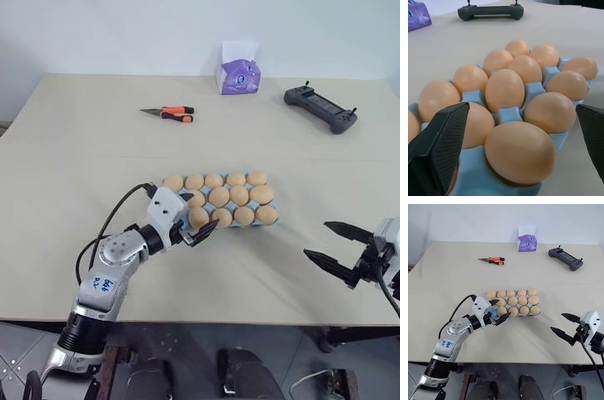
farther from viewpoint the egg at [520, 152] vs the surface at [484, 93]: The surface at [484, 93].
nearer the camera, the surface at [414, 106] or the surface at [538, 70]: The surface at [414, 106].
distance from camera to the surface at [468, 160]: 10.9 centimetres.
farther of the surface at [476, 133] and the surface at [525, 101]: The surface at [525, 101].
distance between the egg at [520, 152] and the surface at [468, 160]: 3.8 centimetres.
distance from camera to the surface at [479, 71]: 17.7 centimetres.
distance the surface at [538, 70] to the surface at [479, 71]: 6.8 centimetres.
